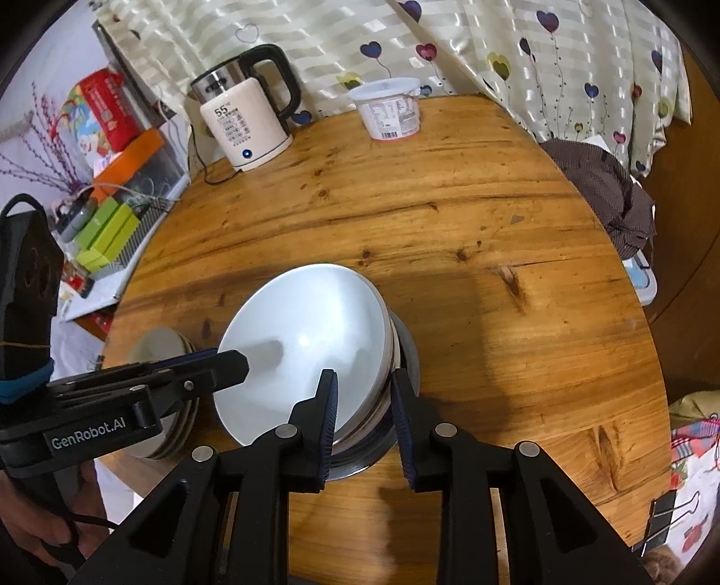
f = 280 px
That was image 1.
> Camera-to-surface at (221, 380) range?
approx. 127 mm
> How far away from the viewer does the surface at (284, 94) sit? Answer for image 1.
approx. 441 mm
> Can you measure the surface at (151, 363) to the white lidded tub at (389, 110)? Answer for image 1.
approx. 414 mm
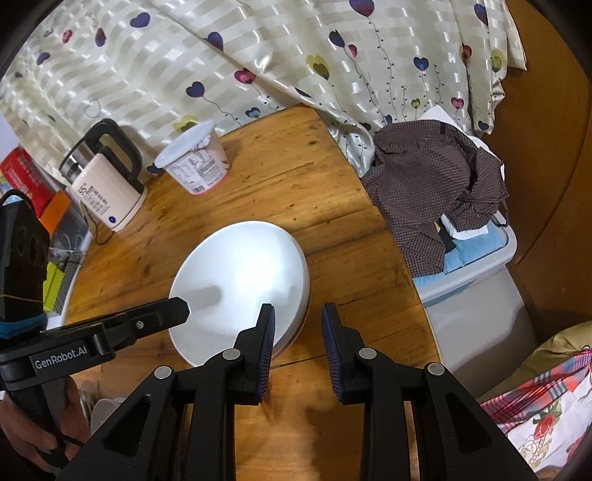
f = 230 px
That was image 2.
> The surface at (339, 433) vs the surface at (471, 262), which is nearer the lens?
the surface at (339, 433)
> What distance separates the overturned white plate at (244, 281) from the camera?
approx. 178 mm
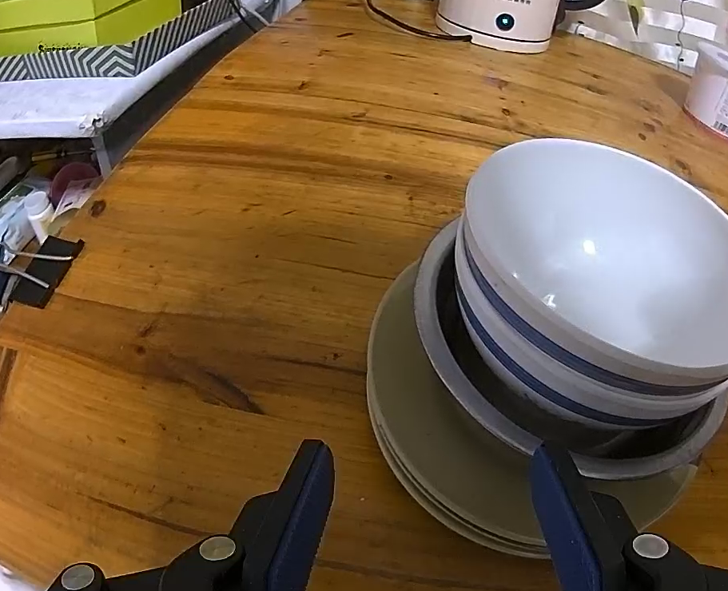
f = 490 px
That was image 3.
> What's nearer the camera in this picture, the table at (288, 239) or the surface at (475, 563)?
the surface at (475, 563)
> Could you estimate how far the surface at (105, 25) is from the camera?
approx. 395 mm
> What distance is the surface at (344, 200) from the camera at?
approx. 295 mm
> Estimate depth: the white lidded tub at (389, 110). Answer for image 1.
approx. 330 mm
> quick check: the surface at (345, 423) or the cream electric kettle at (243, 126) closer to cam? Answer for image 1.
the surface at (345, 423)
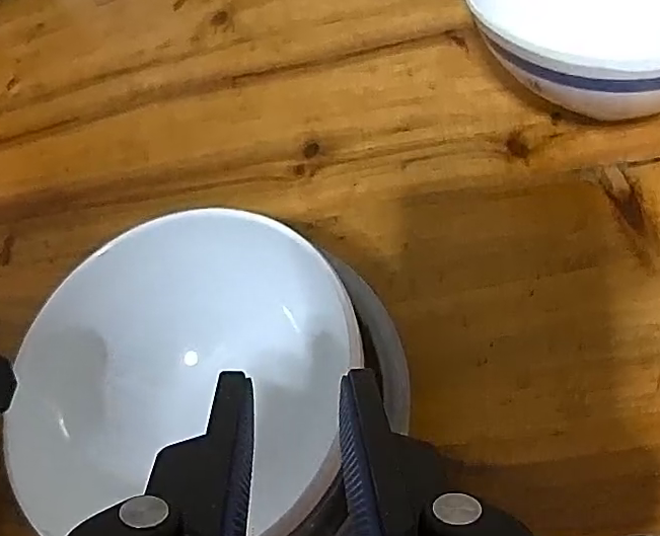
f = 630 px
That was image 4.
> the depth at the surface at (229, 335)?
approx. 175 mm
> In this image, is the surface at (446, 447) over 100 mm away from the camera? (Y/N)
Y
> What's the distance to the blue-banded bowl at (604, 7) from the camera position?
approx. 230 mm
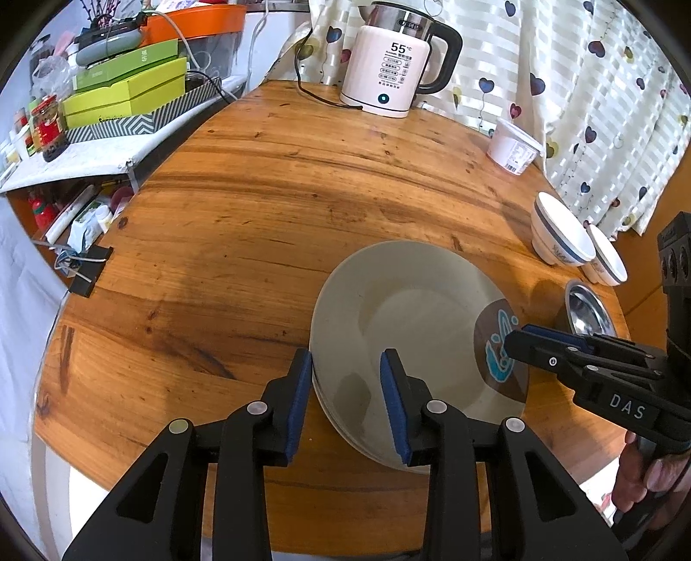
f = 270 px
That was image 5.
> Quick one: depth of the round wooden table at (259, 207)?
approx. 219 mm
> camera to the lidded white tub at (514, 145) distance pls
approx. 373 mm
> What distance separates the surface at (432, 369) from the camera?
approx. 146 mm
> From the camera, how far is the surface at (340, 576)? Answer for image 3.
approx. 159 mm
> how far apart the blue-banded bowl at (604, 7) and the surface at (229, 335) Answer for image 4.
approx. 202 mm
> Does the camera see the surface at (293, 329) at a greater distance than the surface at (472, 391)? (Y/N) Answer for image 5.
Y
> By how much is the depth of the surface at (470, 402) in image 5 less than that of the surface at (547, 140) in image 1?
360 mm
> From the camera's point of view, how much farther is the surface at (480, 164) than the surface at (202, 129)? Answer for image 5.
approx. 109 mm
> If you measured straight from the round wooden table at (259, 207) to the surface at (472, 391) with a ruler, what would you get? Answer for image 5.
approx. 218 mm
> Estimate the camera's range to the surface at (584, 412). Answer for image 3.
approx. 125 mm
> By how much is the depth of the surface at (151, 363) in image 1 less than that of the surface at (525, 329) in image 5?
23 mm
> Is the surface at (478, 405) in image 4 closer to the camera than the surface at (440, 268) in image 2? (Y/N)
Y
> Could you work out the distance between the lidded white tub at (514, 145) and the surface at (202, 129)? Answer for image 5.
approx. 535 mm
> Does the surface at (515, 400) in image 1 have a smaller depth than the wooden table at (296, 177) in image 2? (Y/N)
Y
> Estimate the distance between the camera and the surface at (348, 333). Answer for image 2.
approx. 94 mm
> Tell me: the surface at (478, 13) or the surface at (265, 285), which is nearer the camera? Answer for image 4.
the surface at (265, 285)
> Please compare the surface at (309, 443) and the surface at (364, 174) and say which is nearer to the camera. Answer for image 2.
the surface at (309, 443)
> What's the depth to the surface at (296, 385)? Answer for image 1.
approx. 170 mm
